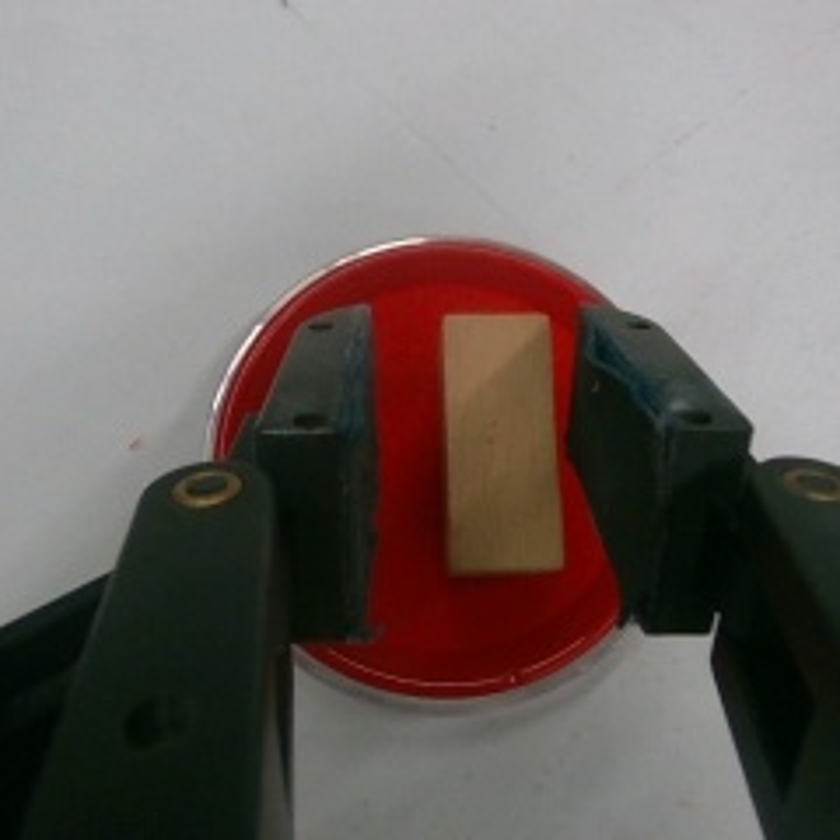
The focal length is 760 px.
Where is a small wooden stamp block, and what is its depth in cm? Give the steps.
Position in the image: (498, 442)
Opposite edges: (494, 312), (507, 570)
Size in pixels = sqrt((507 - 494)^2 + (570 - 312)^2) = 258 px
Physical size ≈ 3.4 cm
Distance = focal length * physical size / size in pixels = 760 * 3.4 / 258 = 10.0 cm
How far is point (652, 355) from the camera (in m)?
0.088
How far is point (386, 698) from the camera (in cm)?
13.0
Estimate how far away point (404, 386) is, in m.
0.131
